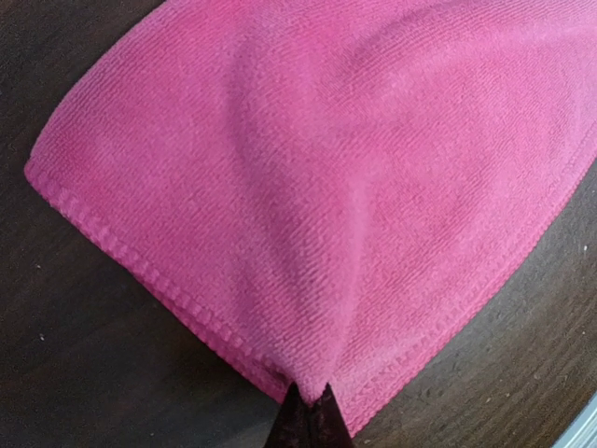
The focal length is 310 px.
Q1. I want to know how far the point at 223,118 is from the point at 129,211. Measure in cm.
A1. about 3.8 cm

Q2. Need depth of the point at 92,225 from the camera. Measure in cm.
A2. about 7.9 cm

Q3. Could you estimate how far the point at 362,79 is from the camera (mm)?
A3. about 88 mm

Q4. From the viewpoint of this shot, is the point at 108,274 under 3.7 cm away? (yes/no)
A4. no

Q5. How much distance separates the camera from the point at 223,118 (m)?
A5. about 0.083 m

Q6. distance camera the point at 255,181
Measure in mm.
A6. about 86 mm

